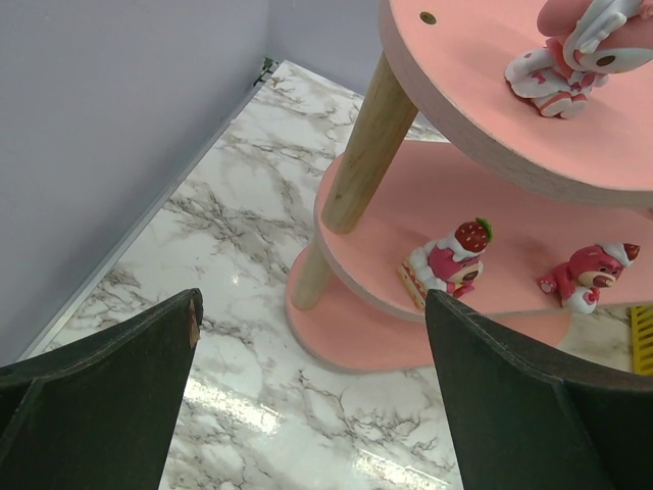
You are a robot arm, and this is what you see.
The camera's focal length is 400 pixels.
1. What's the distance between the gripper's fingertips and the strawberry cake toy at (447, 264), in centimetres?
14.2 centimetres
